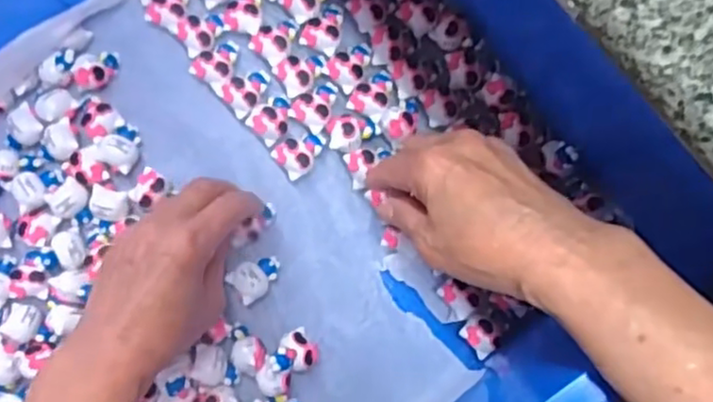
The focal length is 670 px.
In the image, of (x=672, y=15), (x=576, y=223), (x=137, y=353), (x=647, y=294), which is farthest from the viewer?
(x=137, y=353)

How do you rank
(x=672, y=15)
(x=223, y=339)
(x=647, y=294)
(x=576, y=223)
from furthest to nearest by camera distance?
(x=223, y=339) → (x=576, y=223) → (x=647, y=294) → (x=672, y=15)

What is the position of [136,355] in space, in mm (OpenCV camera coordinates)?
(-116, 81, 355)

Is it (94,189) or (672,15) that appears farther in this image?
(94,189)

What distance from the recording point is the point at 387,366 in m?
0.454

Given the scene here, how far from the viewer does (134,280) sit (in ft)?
1.192

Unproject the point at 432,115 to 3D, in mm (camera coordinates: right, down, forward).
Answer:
(50, -56, 444)

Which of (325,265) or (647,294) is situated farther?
(325,265)

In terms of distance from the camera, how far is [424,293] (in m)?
0.447

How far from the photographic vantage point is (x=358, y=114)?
0.447 metres

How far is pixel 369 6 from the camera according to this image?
1.470 feet

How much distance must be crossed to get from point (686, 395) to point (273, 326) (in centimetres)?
27.1

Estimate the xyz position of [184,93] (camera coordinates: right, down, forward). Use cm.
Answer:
(-12.0, -7.5, 46.8)

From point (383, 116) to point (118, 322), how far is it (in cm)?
20.8

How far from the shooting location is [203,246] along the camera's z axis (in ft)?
1.242

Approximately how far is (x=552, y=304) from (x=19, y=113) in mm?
373

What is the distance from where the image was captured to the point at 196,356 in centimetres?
44.2

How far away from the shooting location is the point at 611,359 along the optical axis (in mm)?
273

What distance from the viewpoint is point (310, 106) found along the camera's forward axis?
17.58 inches

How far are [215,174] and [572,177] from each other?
0.784 ft

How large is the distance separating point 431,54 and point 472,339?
0.626 feet

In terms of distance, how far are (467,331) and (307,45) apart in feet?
0.715

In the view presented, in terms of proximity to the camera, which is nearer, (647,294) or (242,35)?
(647,294)
